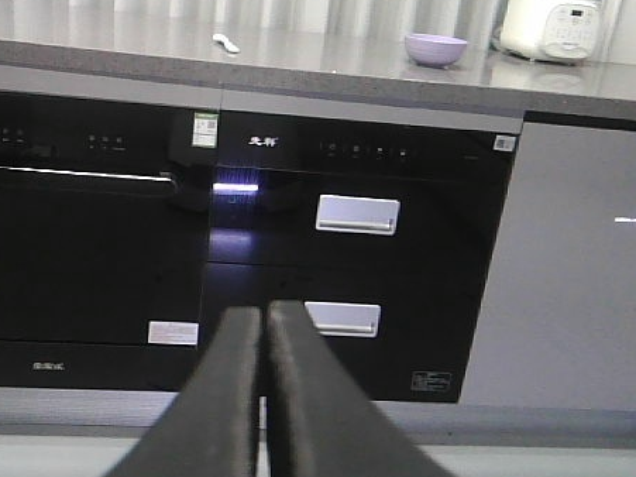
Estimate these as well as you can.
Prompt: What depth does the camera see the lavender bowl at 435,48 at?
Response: About 1.42 m.

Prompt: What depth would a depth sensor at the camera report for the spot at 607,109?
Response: About 1.37 m.

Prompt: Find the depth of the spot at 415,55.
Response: About 1.45 m.

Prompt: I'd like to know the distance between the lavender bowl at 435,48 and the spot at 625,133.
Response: About 0.40 m.

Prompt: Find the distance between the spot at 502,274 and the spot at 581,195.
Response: About 0.22 m.

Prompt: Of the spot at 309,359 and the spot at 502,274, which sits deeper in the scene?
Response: The spot at 502,274.

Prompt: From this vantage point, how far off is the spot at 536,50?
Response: About 1.75 m.

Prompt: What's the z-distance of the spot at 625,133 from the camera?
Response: About 1.40 m.

